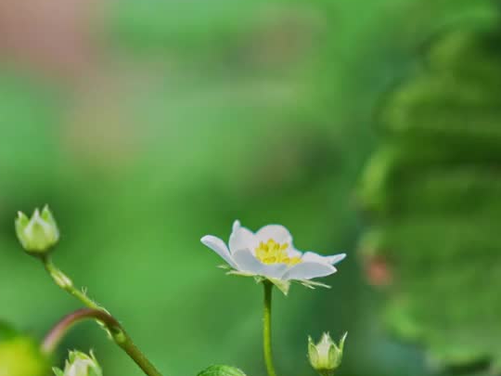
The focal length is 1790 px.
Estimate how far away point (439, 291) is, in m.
0.381
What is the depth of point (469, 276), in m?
0.382
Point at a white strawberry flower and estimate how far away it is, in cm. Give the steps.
Location: (271, 256)
Endpoints: (202, 239), (335, 272)
Apparent size = √((335 − 202)² + (272 − 239)²) = 137 px
Real size ≈ 2.1 cm
Distance = focal length × real size ÷ apparent size = 1790 × 2.1 ÷ 137 = 27.4 cm
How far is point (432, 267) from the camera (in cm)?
38.4
